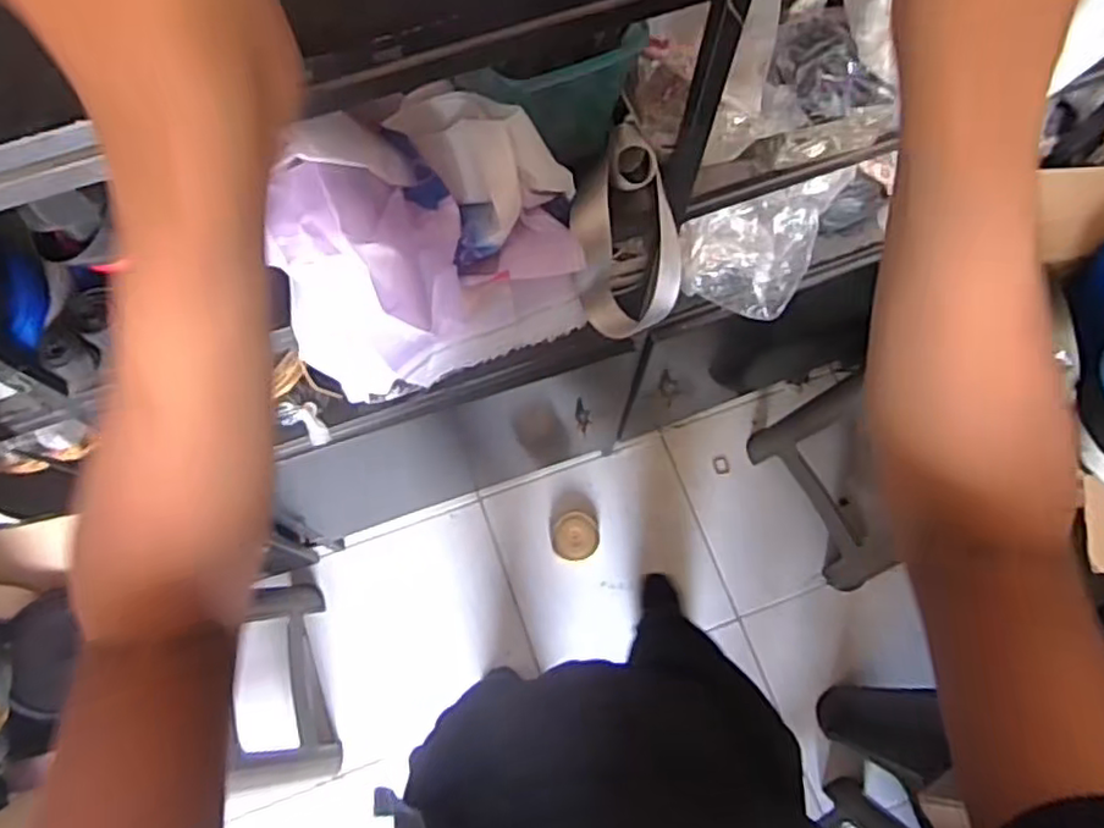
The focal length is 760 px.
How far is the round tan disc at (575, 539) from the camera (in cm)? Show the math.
Opposite edges: (575, 509), (575, 562)
True span ≈ 10.4 cm
Apparent span = 562 − 509 = 53 px
Depth = focal length × true span ÷ apparent span = 760 × 10.4 ÷ 53 = 149.1 cm
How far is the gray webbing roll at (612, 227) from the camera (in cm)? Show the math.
Opposite edges: (616, 126), (648, 330)
True span ≈ 19.3 cm
Apparent span = √((648 − 616)² + (330 − 126)²) = 206 px
Depth = focal length × true span ÷ apparent span = 760 × 19.3 ÷ 206 = 71.2 cm
